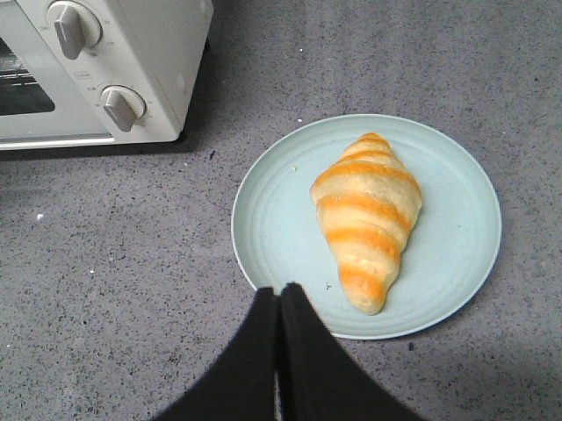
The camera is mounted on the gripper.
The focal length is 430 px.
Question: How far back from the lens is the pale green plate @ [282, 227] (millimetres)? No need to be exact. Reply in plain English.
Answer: About 357 millimetres.

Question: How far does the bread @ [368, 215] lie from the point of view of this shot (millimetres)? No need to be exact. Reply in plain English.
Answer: 303 millimetres, roughly.

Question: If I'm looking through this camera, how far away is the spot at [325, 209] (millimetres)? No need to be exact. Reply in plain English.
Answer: Looks like 323 millimetres.

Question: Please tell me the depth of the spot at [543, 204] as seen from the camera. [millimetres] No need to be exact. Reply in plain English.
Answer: The spot at [543, 204] sits about 334 millimetres away.

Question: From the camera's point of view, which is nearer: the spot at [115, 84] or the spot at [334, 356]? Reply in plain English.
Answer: Closer: the spot at [334, 356]

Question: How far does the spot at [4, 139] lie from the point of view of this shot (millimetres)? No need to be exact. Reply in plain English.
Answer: It's roughly 421 millimetres from the lens.

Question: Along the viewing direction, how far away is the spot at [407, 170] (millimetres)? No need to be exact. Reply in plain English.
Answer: I'd estimate 333 millimetres.

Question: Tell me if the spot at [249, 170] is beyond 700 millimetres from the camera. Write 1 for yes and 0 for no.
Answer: 0

